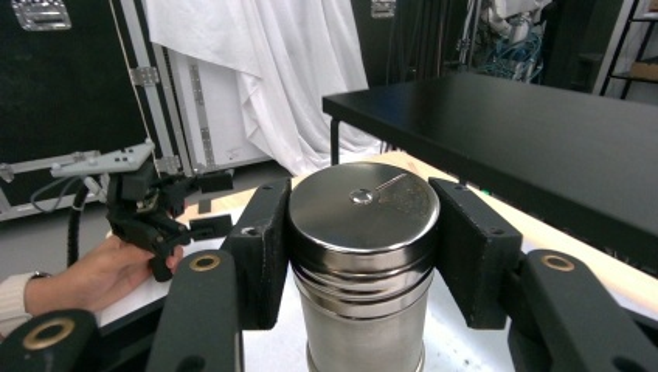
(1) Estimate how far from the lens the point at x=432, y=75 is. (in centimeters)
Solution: 132.6 cm
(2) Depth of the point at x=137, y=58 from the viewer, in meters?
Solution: 1.509 m
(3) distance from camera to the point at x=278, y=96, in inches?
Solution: 69.7 in
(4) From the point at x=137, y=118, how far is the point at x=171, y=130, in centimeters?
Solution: 15.9 cm
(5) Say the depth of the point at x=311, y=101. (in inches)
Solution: 75.5 in
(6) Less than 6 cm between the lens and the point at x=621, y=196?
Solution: No
